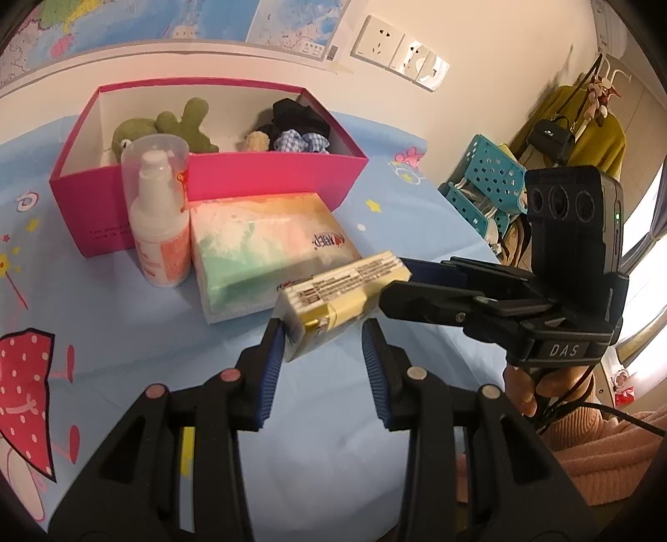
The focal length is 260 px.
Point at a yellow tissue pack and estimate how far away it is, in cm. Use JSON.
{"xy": [334, 300], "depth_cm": 11.6}
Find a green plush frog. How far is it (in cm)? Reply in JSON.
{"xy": [167, 125], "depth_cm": 20.7}
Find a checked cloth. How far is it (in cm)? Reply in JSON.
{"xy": [304, 142], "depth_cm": 25.6}
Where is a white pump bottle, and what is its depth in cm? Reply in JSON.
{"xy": [159, 217], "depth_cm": 13.0}
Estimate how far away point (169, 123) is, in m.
0.206
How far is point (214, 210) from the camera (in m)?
0.178
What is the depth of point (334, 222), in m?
0.220
